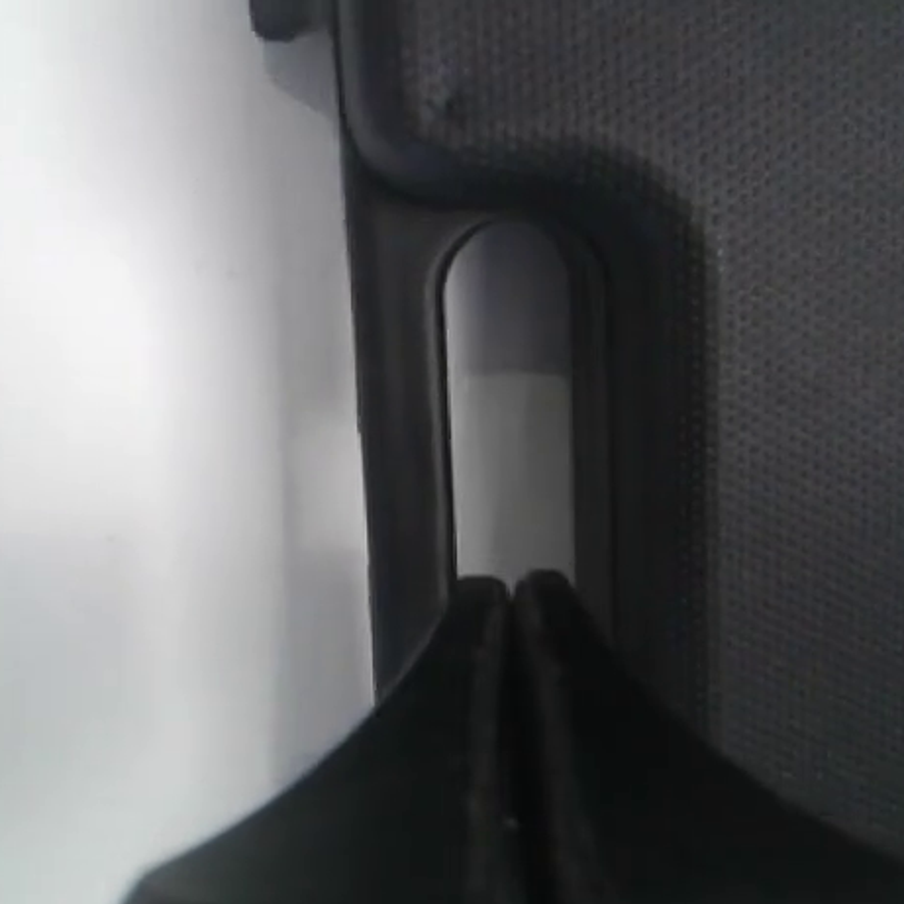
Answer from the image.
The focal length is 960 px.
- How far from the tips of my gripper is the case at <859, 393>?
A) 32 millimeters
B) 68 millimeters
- B
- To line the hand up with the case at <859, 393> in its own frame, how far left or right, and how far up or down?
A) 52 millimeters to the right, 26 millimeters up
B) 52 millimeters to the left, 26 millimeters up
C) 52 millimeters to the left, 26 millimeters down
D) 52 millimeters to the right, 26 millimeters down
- A
